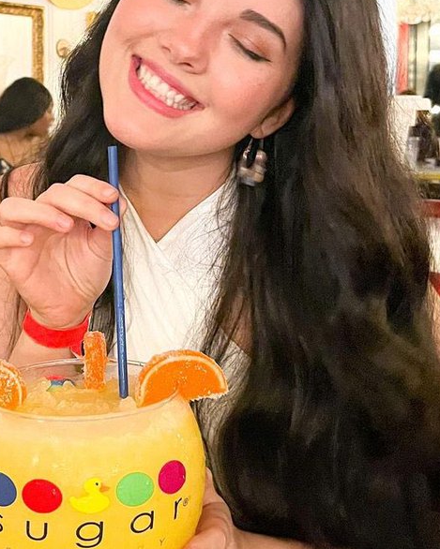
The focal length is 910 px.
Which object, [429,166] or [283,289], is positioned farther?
[429,166]

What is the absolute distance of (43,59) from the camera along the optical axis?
565 cm

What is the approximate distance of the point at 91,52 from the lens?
1.29 metres

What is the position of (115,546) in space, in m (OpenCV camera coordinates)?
(-0.07, 0.18, 0.63)

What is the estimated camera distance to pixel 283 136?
1171 mm

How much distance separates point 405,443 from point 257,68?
0.44 meters

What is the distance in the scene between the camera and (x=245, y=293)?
111 cm

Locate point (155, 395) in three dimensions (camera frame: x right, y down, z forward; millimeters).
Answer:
(-47, 87, 660)

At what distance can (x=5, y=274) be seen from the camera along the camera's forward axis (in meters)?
1.11

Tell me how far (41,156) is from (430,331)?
0.60 meters

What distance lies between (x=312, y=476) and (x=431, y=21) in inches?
566

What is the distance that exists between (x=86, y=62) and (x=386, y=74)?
1.43 feet

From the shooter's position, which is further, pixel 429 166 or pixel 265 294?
pixel 429 166

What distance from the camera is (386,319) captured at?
1.05 m

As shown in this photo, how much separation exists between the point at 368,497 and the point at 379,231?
30 centimetres

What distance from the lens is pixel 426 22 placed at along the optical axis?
14.7 m

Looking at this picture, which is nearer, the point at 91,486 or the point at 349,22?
the point at 91,486

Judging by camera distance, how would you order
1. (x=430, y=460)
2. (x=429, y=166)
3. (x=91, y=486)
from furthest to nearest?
1. (x=429, y=166)
2. (x=430, y=460)
3. (x=91, y=486)

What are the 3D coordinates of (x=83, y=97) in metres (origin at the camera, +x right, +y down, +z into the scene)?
(-0.19, -0.25, 1.26)

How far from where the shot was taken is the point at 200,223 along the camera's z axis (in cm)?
119

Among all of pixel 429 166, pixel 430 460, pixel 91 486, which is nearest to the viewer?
pixel 91 486

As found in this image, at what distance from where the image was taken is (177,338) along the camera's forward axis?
117 centimetres

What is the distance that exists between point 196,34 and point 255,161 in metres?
0.24
